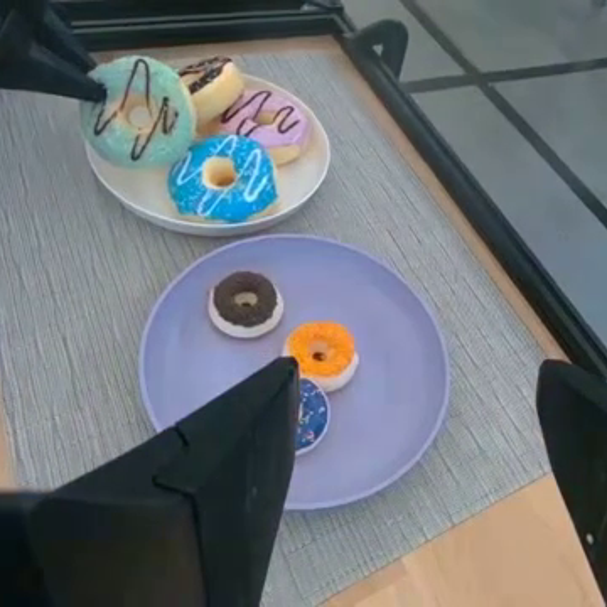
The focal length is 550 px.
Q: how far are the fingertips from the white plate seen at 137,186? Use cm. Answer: 38.1 cm.
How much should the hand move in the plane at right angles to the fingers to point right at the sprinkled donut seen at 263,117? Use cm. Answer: Left by 10.0 cm, then up by 4.1 cm.
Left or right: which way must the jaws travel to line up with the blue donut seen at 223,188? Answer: Left.
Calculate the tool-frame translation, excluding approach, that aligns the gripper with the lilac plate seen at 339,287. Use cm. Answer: Left by 3.1 cm, then down by 7.8 cm.
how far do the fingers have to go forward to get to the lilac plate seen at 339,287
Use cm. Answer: 29.7 cm.
